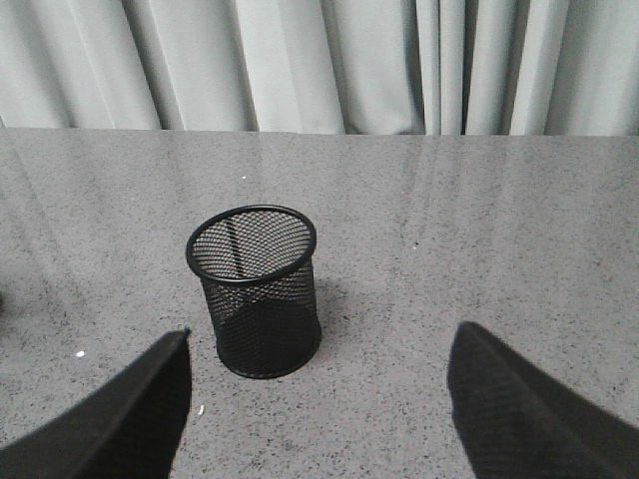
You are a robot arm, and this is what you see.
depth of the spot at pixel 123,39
26.4 in

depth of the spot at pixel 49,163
26.7 in

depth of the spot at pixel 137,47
27.3 in

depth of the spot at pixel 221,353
14.4 in

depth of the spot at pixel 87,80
28.4 in

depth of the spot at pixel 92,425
2.9 in

